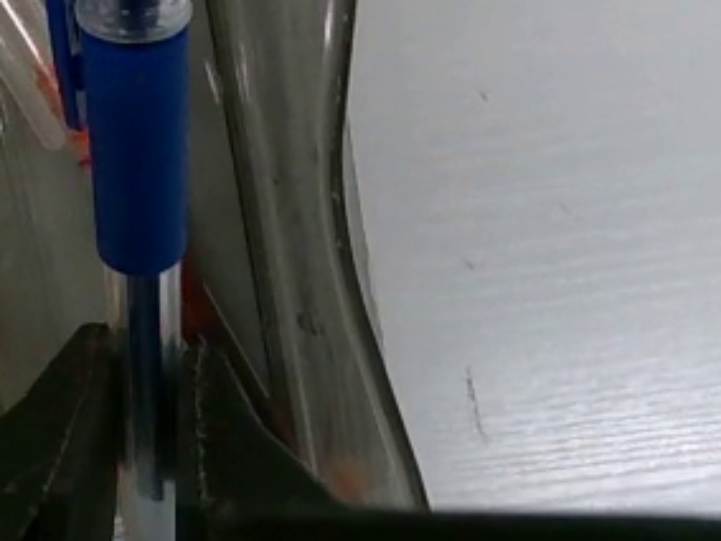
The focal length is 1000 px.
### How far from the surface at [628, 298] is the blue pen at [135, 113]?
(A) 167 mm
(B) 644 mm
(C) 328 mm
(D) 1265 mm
A

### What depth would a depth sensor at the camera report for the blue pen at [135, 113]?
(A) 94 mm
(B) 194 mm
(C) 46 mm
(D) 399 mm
A

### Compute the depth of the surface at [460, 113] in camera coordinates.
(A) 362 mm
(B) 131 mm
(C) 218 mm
C

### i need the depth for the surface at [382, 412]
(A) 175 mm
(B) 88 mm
A

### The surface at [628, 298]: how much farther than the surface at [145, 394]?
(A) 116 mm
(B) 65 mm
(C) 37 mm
A

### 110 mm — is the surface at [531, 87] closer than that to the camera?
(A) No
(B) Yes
A

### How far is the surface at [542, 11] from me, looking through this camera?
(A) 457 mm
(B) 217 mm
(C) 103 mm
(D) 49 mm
B

